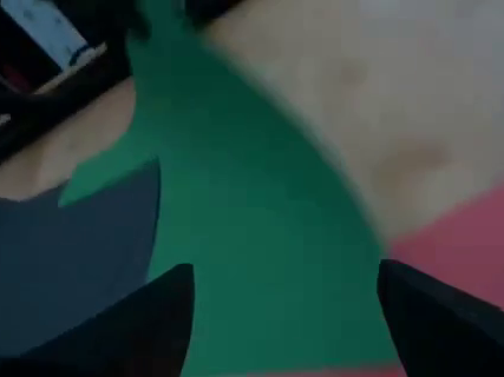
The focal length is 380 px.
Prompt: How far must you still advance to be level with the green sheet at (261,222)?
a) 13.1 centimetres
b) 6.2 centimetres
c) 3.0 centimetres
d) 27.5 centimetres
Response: a

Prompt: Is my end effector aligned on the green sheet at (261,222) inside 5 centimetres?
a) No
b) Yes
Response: b

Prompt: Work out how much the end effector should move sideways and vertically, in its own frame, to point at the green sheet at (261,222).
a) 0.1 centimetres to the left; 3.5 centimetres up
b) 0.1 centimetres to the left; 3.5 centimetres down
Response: b

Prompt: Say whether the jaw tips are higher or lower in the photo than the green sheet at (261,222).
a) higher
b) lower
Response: b

